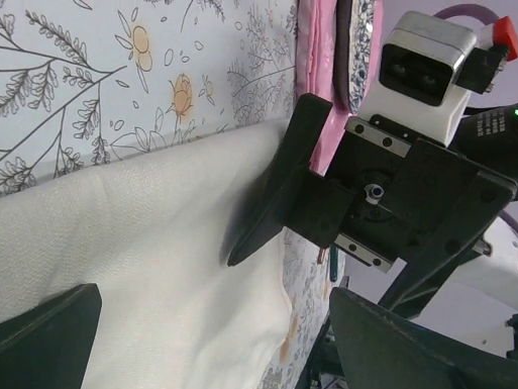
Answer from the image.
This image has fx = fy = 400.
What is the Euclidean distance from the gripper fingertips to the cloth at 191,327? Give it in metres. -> It measures 0.093 metres.
